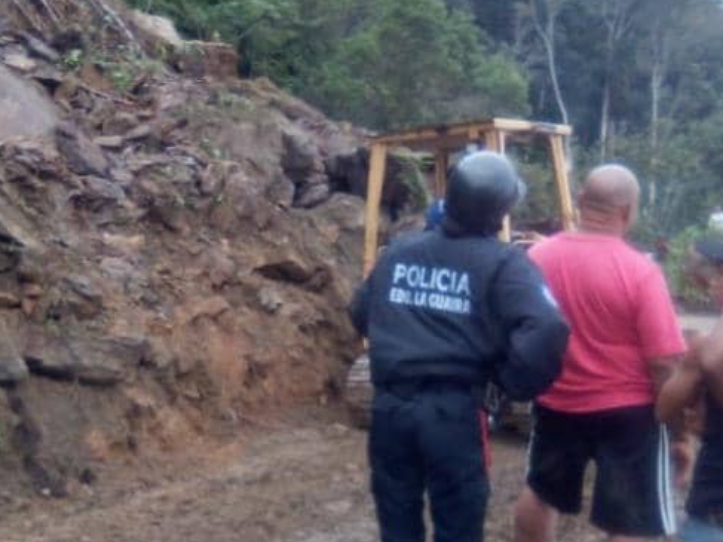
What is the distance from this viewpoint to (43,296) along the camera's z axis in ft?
26.4

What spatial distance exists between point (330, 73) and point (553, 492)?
11433 mm

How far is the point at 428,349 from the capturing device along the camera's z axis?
4.28m

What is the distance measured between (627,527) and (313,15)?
12.5 meters

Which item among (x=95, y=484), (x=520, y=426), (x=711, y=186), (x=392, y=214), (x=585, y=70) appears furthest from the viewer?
(x=585, y=70)

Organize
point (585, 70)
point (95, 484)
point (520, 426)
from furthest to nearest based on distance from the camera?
point (585, 70) > point (520, 426) > point (95, 484)

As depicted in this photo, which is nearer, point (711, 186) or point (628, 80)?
point (711, 186)

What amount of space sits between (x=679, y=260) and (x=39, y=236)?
11.2 metres

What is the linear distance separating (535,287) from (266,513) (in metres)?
3.18

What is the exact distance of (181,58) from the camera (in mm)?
12494

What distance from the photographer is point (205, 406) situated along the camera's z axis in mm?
8757

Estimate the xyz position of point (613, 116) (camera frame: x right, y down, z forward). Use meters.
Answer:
(4.90, -3.01, 28.69)

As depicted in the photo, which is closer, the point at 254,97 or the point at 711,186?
the point at 254,97

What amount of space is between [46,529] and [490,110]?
37.3 ft

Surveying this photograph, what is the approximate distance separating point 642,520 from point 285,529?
2.58 m

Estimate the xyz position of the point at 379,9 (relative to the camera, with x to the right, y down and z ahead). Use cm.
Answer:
(19, -298, 1649)

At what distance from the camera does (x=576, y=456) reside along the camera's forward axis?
4.72 m

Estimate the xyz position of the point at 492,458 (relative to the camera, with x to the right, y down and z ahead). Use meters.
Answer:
(0.79, 1.14, 8.66)

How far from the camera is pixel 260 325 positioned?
31.5ft

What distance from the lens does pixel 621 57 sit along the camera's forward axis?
28.3 metres

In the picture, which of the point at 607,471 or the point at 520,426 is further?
the point at 520,426

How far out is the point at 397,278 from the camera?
14.5 feet

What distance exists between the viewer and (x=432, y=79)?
16.0m
